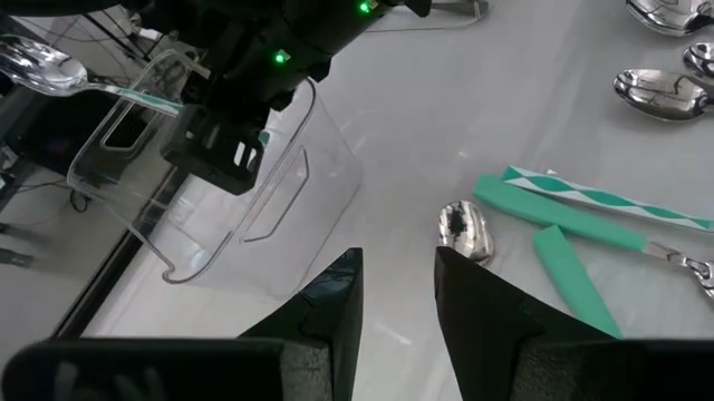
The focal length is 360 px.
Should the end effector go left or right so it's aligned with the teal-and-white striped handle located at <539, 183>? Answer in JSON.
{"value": "right"}

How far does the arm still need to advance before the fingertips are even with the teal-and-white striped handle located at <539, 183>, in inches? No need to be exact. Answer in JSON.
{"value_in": 6}

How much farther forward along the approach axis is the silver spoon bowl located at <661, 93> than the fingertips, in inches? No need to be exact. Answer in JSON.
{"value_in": 6}

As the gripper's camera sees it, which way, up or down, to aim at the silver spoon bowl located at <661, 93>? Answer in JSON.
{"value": "up"}

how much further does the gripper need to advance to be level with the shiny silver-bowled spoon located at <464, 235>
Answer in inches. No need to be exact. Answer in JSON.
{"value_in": 6}

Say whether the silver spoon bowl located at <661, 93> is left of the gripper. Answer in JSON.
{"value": false}

